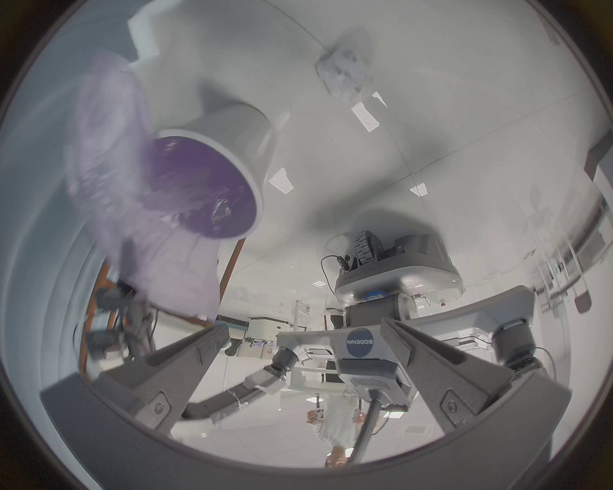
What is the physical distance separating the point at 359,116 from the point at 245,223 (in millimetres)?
339

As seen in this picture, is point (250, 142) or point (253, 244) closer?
point (250, 142)

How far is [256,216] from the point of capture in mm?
268

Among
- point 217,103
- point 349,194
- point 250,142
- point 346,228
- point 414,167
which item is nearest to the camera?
point 250,142

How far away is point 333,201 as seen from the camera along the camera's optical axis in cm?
53.0

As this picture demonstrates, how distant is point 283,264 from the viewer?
0.93m

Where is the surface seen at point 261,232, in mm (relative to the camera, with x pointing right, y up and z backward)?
(-194, 58, -699)

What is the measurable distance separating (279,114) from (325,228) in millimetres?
432

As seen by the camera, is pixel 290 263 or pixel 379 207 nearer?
pixel 379 207

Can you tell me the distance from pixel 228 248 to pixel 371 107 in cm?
86.6

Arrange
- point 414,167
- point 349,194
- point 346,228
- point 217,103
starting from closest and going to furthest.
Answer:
point 217,103, point 414,167, point 349,194, point 346,228

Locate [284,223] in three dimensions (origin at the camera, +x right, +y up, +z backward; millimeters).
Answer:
(-82, 88, -638)

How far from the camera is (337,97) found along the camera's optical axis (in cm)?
26.5

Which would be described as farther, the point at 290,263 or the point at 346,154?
the point at 290,263

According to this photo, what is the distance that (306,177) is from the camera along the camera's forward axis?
0.46m

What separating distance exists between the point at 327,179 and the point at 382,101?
249 mm

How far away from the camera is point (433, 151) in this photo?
335 mm

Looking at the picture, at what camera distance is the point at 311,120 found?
0.32 metres

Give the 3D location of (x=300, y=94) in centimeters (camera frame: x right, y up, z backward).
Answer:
(-1.1, 32.2, -27.6)

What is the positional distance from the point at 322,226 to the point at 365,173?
10.62 inches

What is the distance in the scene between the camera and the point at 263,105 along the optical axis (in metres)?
0.29

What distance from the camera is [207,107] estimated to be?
282mm

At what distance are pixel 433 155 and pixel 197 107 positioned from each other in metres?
0.62
